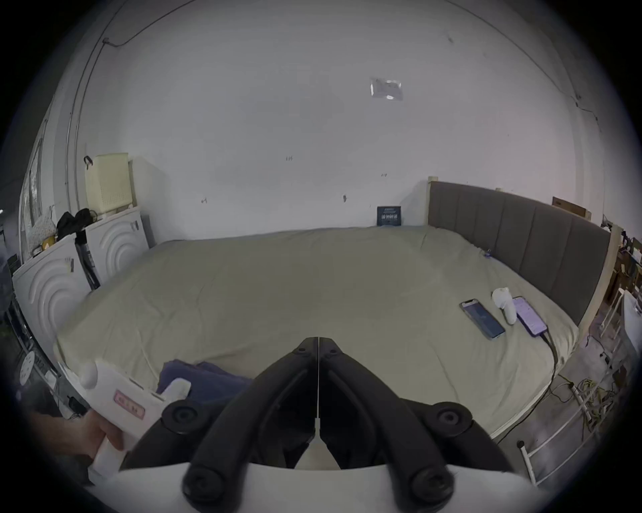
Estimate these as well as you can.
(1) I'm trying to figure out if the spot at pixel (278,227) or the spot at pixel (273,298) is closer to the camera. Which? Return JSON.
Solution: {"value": "spot at pixel (273,298)"}
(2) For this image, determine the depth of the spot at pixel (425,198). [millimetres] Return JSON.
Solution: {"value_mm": 1200}
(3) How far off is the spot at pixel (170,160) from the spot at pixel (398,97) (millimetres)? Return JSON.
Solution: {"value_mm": 1682}
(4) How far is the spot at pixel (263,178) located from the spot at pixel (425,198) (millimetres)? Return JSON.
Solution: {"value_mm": 1124}
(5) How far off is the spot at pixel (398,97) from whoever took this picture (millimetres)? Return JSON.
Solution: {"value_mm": 916}
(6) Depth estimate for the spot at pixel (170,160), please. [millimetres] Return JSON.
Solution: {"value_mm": 993}
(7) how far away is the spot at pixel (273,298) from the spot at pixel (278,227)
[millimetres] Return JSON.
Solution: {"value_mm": 811}
